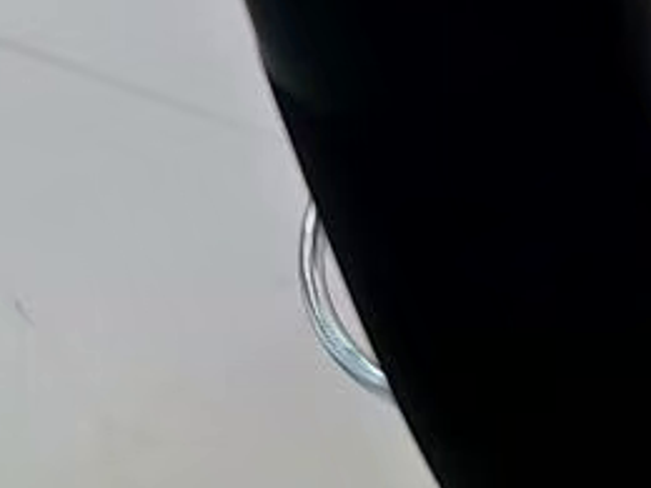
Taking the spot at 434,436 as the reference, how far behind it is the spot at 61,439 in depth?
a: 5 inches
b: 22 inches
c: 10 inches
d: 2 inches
b
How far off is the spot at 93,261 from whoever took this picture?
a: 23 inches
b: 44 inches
a
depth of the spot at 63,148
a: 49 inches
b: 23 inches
b
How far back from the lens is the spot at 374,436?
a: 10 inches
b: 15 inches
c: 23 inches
c
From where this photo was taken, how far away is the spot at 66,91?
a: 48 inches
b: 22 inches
b
